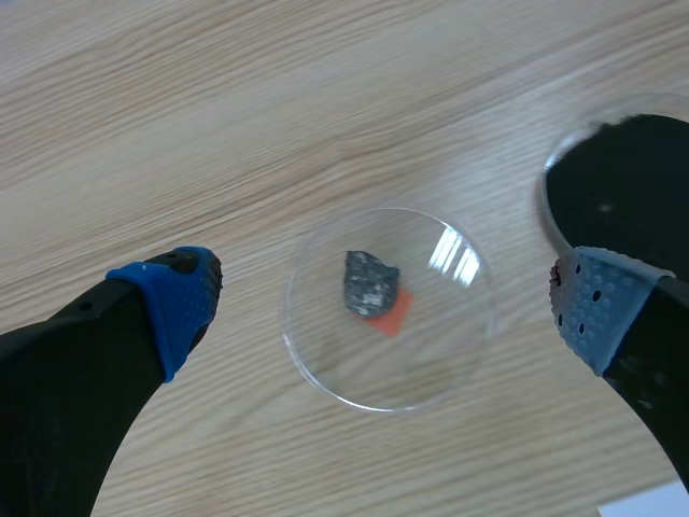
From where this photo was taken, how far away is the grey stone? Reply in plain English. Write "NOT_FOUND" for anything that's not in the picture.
The camera is 0.175 metres from the grey stone.
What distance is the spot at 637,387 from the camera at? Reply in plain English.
0.083 metres or so.
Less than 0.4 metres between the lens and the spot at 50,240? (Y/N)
Y
